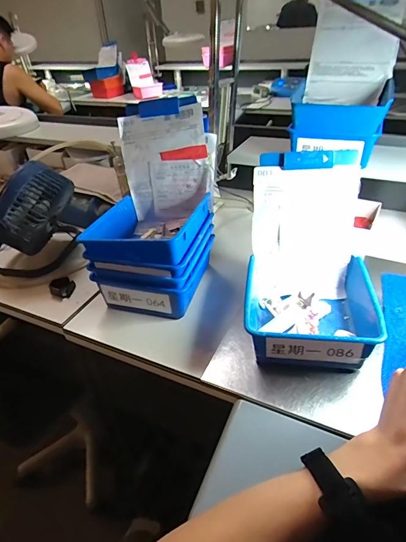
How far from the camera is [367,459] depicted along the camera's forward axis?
0.299 meters

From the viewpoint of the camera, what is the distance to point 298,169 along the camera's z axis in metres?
0.500

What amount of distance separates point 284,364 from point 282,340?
47 millimetres

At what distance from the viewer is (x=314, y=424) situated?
1.275 feet

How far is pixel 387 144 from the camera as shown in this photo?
2.512 feet

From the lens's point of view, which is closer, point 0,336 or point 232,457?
point 232,457

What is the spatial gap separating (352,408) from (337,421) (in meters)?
0.034

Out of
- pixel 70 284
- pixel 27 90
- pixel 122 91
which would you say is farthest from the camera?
pixel 122 91

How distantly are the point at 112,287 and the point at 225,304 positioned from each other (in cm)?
17.8

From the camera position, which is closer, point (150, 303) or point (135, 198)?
point (150, 303)

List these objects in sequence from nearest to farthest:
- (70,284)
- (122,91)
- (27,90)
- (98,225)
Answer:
(98,225) → (70,284) → (27,90) → (122,91)

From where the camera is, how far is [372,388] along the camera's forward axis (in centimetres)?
51.9

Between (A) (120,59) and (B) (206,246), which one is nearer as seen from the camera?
(B) (206,246)

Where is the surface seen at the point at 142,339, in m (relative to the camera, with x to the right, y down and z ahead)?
(-0.087, 0.098, 0.499)

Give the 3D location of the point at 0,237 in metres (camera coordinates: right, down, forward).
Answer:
(-0.348, -0.059, 0.597)

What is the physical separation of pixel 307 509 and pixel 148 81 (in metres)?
2.160

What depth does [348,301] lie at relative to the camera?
0.521 m

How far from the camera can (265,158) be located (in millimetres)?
505

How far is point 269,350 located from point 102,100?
2073mm

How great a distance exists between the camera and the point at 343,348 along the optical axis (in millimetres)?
399

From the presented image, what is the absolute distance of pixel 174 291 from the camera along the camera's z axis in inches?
18.98

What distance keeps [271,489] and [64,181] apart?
1.909 ft

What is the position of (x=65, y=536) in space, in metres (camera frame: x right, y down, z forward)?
(-0.409, 0.787, 1.025)
